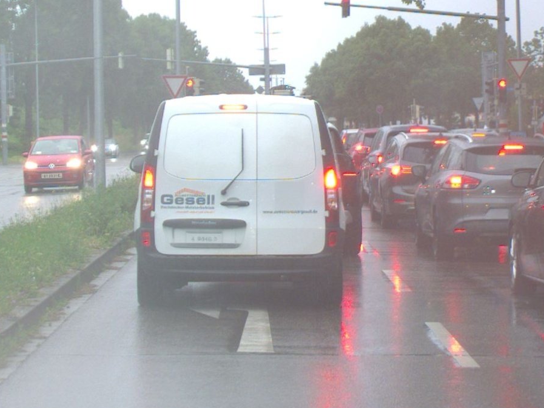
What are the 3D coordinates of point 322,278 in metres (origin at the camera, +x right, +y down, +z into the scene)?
(0.42, 0.62, 17.28)

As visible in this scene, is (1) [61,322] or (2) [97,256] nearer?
(1) [61,322]

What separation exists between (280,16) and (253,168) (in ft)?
4.10

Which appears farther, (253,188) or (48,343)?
(253,188)

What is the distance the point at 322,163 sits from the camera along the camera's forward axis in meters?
17.0

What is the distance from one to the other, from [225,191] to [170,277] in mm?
834

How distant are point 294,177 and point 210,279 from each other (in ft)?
4.51

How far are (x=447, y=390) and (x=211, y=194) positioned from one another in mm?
5257

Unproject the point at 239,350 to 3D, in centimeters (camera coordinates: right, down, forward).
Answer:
(-26, 119, 1707)

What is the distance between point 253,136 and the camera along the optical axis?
17.0 metres

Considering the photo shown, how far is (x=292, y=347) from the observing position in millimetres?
17089

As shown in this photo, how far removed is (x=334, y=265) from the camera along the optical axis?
17.0 m

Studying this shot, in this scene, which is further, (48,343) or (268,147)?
(268,147)

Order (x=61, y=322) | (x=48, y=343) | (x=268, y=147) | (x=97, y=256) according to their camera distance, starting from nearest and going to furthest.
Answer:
(x=48, y=343) → (x=61, y=322) → (x=268, y=147) → (x=97, y=256)

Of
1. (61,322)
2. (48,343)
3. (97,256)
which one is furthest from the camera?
(97,256)

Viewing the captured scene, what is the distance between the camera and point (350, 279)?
17.2 metres

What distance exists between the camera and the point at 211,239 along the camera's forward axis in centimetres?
1704

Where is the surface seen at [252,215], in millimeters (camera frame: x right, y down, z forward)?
(-157, 95, 17029)

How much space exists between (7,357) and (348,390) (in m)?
4.71

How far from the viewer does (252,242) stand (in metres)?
17.0

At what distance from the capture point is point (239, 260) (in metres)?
17.0

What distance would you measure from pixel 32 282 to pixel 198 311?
1372 millimetres

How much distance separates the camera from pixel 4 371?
1287 cm
